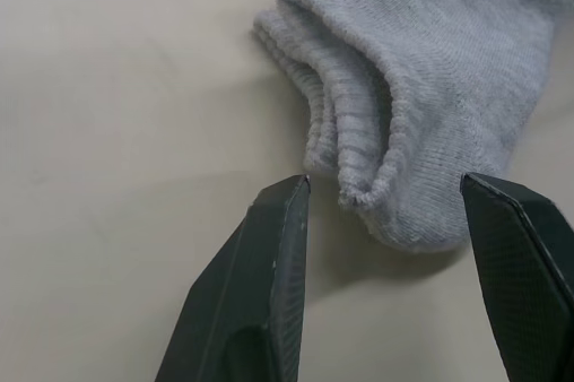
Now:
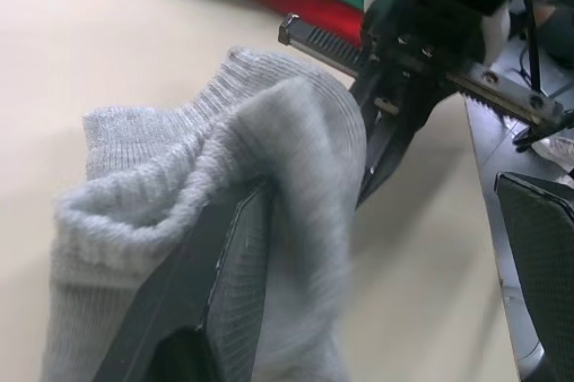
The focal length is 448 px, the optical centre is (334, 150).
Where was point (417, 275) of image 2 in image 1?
out of view
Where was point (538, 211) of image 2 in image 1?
on the gripper
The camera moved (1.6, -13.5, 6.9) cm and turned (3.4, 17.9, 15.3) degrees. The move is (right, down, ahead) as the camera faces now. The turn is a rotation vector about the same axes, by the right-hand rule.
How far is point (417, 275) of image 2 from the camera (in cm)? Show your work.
Same point in image 1: out of view, so can't triangulate
Depth by eye ≈ 19.0 cm
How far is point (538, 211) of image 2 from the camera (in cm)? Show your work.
Same point in image 1: it moves with the camera, so can't triangulate
Depth by eye ≈ 8.2 cm
